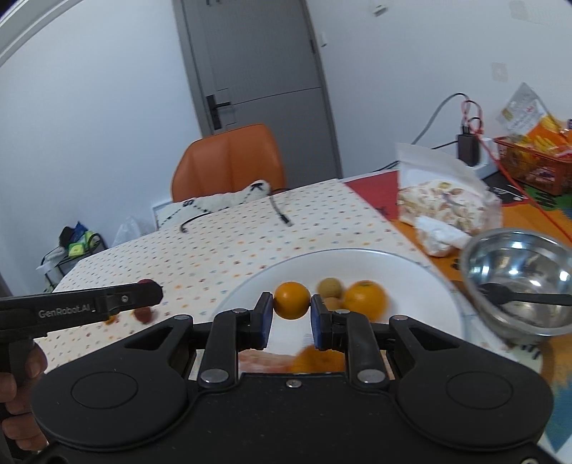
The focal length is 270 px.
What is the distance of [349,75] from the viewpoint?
49.37 inches

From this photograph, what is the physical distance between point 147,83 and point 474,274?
6.198ft

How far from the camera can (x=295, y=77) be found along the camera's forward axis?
1.545m

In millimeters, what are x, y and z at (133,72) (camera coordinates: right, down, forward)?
(-1049, -1064, 1267)

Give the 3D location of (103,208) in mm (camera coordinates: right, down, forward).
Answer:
(-1389, -192, 1570)

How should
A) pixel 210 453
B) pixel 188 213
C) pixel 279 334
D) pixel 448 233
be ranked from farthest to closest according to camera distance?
pixel 188 213 → pixel 448 233 → pixel 279 334 → pixel 210 453

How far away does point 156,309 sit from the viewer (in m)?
0.308

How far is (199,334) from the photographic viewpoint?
85 mm

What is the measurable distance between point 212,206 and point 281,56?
1.229 meters

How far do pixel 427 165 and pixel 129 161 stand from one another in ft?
5.921

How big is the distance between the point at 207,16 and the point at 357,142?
1.306m

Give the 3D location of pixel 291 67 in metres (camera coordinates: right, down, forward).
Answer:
(-0.021, -1.107, 1.510)

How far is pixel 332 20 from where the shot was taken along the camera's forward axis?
1139mm

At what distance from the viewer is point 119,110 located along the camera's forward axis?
4.415 ft

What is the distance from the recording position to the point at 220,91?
58.06 inches

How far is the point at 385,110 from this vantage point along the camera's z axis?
1.069m

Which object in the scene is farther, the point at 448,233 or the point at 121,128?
the point at 121,128

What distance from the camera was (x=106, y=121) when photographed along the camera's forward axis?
1.343 m

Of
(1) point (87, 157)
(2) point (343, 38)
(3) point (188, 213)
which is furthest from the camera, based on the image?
(1) point (87, 157)

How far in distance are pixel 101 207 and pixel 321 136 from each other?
166.6 cm

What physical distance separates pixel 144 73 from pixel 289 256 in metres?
1.722

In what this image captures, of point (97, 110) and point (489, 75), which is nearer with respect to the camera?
point (489, 75)
